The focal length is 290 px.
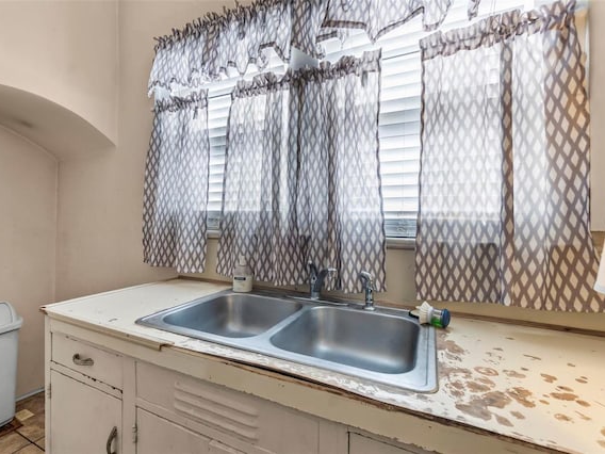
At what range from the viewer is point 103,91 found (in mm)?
1799

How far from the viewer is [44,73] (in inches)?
59.6

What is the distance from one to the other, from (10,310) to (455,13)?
281 cm

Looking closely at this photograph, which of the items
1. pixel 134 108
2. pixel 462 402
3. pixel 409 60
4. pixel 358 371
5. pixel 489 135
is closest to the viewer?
pixel 462 402

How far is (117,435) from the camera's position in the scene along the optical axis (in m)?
0.92

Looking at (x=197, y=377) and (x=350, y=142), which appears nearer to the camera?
(x=197, y=377)

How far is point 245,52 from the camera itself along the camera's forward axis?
136 cm

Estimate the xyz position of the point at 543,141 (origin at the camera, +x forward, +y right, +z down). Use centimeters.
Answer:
(92, 75, -27)

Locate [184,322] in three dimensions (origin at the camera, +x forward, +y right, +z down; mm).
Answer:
(1121, -469, 379)

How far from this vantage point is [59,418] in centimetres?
107

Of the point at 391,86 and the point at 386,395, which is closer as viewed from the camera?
the point at 386,395

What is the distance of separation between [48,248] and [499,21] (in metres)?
2.99

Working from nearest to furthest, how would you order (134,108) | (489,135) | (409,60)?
(489,135) → (409,60) → (134,108)

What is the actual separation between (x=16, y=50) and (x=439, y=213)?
217 centimetres

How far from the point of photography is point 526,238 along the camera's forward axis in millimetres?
931

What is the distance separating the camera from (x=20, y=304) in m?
2.00

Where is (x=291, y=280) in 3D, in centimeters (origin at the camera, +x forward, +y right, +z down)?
(127, -5, 24)

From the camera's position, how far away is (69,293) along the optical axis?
2.09 metres

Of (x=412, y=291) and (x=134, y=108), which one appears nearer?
(x=412, y=291)

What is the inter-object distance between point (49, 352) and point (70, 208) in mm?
1398

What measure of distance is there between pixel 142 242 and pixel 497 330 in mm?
1835

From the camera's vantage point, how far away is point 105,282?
1.91m

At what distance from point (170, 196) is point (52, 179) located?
135 cm
